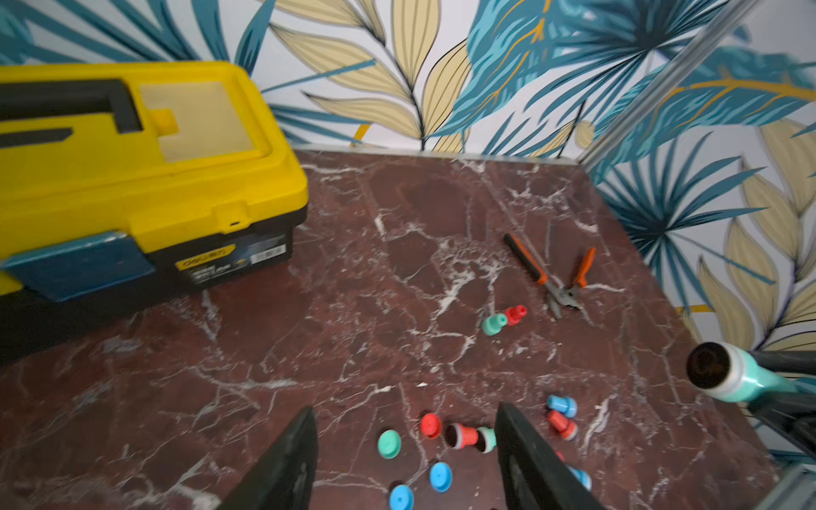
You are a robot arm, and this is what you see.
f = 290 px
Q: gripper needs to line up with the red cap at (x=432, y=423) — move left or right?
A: right
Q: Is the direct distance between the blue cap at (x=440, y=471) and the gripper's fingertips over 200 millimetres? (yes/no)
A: yes
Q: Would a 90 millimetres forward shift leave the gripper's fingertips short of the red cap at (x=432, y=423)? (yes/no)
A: yes
